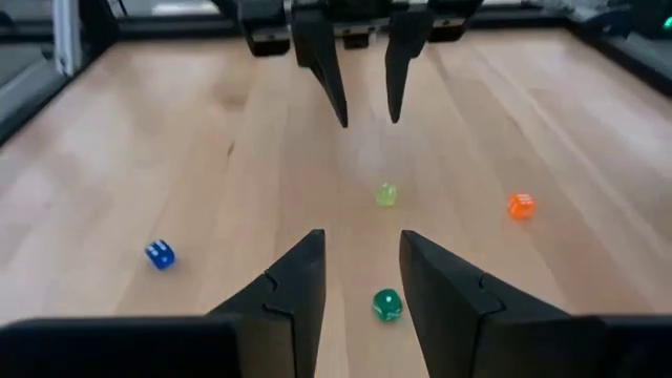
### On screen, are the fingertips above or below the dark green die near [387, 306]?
Above

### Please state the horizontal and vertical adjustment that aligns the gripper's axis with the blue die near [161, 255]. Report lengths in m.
Left: 0.128 metres; down: 0.068 metres

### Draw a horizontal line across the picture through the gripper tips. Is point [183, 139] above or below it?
Above

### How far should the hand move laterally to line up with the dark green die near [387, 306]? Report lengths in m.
Right: 0.021 metres

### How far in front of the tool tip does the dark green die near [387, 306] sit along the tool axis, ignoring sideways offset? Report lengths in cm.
6.9 centimetres

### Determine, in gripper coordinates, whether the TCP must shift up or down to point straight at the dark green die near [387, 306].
Down

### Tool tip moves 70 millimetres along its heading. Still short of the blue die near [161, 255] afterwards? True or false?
True

